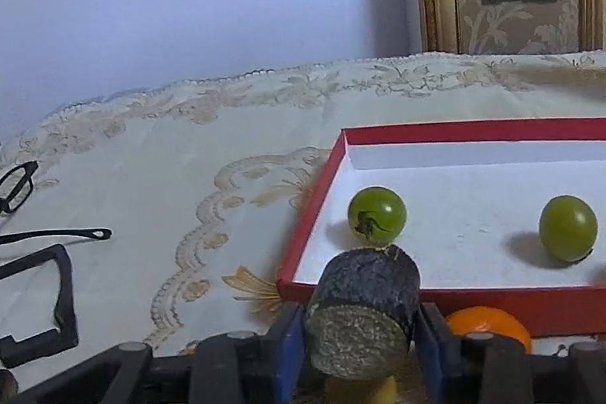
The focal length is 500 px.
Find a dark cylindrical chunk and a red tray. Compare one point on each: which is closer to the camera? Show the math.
Dark cylindrical chunk: pixel (364, 321), depth: about 13.7 cm
Red tray: pixel (577, 308), depth: about 20.3 cm
Depths: 13.7 < 20.3
Answer: dark cylindrical chunk
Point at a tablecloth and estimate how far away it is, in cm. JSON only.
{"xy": [164, 185], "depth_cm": 40.7}
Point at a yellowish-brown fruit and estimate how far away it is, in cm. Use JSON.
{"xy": [360, 401], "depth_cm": 17.6}
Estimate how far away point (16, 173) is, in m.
0.468
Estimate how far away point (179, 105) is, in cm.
59.5
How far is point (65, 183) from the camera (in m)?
0.436
